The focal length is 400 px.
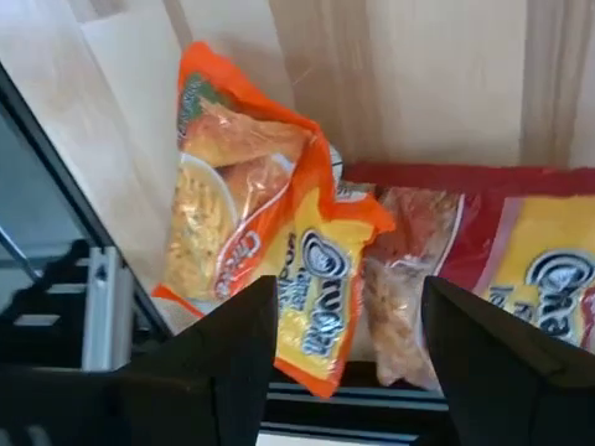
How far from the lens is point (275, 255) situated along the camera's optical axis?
16.0cm

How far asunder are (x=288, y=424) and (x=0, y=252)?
23.9 centimetres

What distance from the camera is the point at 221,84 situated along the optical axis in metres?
0.150

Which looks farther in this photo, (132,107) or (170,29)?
(132,107)

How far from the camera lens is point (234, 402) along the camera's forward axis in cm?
6.8

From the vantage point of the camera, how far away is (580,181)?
0.419ft

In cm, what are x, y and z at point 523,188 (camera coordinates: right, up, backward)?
(8.0, 1.2, -13.7)

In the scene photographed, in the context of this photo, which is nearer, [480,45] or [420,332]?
[480,45]

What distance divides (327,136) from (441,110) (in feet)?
0.160

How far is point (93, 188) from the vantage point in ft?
0.759

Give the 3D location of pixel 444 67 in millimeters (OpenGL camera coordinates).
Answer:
(56, 59, -148)

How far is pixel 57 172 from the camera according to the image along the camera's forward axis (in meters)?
0.231

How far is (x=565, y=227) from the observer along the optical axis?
130 millimetres

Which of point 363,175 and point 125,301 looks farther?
point 125,301

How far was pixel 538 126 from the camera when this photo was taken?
0.152 m

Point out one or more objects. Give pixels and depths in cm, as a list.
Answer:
- orange packet [273,248]: 16.0 cm

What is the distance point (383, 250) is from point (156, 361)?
0.373 ft

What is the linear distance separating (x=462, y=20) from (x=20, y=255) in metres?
0.308
